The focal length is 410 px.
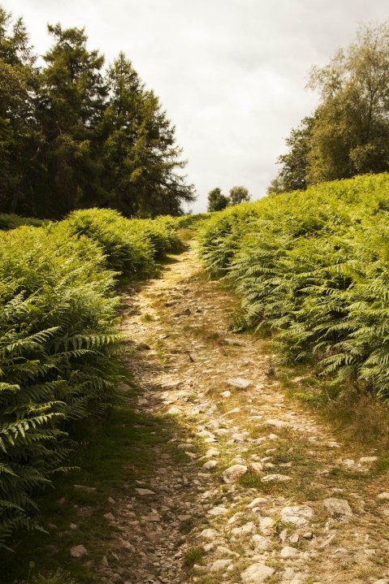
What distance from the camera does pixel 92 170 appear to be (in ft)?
140

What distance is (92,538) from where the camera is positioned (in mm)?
3999

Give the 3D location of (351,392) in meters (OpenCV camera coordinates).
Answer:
(2.30, 1.48, 6.07)

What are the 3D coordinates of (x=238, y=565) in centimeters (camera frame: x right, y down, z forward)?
(38, 238, 362)

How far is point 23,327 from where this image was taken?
5259 mm

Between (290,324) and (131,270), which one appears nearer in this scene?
(290,324)

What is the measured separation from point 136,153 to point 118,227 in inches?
1124

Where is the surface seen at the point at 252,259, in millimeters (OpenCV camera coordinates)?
(1559, -878, 11187)

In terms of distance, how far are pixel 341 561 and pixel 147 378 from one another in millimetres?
5405

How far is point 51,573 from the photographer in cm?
343

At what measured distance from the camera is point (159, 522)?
174 inches

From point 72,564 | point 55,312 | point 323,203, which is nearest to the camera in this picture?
point 72,564

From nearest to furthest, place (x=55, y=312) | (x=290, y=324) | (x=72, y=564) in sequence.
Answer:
(x=72, y=564)
(x=55, y=312)
(x=290, y=324)

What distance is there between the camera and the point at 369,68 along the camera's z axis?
3935 cm

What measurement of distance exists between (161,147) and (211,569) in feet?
161

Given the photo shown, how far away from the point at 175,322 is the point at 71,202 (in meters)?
35.4

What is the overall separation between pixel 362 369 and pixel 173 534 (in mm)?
3328

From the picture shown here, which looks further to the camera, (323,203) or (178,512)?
(323,203)

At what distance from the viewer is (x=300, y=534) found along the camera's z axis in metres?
3.83

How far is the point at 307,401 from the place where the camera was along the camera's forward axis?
6589mm

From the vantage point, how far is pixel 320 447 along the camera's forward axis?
5.39m

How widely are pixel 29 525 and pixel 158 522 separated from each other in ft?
4.41

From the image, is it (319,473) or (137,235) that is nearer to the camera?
(319,473)
